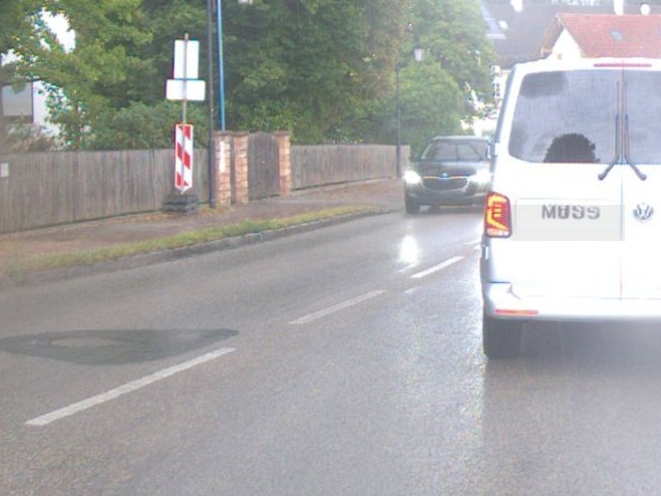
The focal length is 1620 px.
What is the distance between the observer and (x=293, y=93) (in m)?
38.8

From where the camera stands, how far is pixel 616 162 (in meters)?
9.97

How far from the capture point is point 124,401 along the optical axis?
366 inches

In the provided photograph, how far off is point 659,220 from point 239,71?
88.2 ft

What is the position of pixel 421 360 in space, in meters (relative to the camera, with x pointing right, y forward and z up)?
(0.61, 10.84, -0.71)

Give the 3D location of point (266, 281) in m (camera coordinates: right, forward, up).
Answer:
(-0.65, 16.67, -0.31)

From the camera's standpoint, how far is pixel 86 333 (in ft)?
40.4

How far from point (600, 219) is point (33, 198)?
45.0 ft

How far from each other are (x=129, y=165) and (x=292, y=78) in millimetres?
11476

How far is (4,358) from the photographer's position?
11.0 m

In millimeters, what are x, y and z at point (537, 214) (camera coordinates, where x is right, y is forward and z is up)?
(1295, 10122, 201)

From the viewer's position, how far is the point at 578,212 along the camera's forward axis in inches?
397

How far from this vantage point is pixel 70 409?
9.11 meters

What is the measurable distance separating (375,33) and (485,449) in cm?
3541

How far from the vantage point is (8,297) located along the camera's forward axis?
49.4 ft

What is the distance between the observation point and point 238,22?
117ft
